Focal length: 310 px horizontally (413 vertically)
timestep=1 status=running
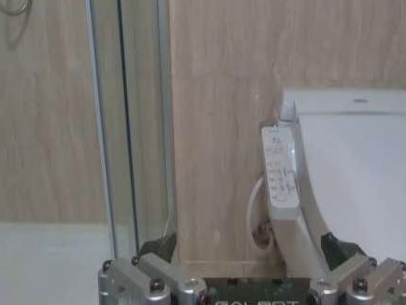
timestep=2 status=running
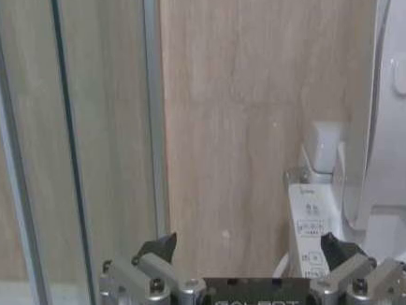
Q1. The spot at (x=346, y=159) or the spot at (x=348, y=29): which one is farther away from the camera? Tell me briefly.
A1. The spot at (x=348, y=29).

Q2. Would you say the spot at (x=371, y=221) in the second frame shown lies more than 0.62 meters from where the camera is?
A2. No

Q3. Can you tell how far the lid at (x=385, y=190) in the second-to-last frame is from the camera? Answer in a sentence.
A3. It's 0.594 meters away.

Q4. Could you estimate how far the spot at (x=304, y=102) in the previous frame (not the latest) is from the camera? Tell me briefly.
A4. Roughly 0.806 meters from the viewpoint.

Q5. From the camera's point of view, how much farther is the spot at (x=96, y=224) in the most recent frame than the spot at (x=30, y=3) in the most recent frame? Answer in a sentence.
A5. The spot at (x=96, y=224) in the most recent frame is farther by 0.109 meters.

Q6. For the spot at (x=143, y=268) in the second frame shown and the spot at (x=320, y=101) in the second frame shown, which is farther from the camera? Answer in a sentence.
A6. The spot at (x=320, y=101) in the second frame shown sits farther back.

